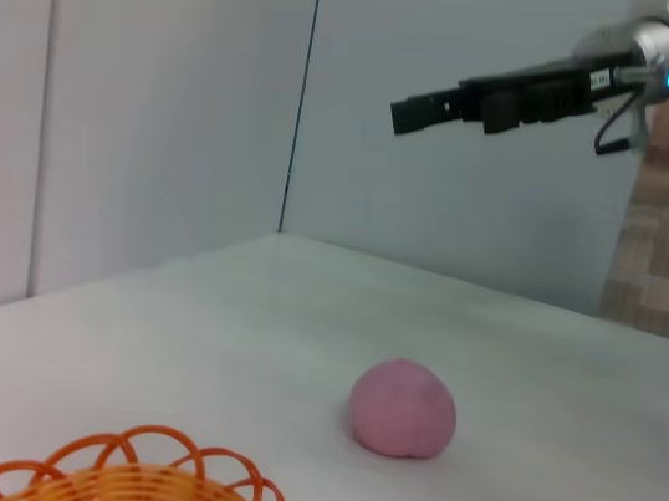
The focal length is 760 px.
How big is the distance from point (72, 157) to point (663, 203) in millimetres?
4856

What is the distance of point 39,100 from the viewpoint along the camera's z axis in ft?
1.75

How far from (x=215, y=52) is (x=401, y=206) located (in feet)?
0.92

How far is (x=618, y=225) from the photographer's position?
797 millimetres

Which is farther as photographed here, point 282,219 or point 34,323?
point 282,219

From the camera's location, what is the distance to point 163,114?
656 millimetres

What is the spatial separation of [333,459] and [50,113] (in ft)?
1.04

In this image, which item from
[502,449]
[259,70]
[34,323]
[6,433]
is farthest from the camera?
[259,70]

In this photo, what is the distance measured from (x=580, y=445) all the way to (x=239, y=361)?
23.2 centimetres

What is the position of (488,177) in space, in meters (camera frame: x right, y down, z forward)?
(0.167, -0.080, 0.826)

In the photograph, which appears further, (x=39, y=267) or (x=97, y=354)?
(x=39, y=267)

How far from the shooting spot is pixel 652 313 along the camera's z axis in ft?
10.34

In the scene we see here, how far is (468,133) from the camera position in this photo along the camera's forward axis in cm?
82.3

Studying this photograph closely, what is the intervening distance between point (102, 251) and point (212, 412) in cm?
23.9

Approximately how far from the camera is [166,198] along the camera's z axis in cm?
69.1

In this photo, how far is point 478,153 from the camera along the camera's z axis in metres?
0.82

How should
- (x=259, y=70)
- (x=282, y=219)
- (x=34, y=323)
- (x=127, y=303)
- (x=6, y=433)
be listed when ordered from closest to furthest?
1. (x=6, y=433)
2. (x=34, y=323)
3. (x=127, y=303)
4. (x=259, y=70)
5. (x=282, y=219)

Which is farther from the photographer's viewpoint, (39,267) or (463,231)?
(463,231)

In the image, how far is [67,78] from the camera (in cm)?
55.0

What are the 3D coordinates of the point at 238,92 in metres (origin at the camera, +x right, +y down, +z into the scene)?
(-0.095, -0.156, 0.751)

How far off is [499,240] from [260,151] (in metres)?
0.28

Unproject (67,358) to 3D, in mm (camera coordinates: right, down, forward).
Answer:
(-170, 69, 487)

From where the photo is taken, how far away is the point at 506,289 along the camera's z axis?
84.4 cm
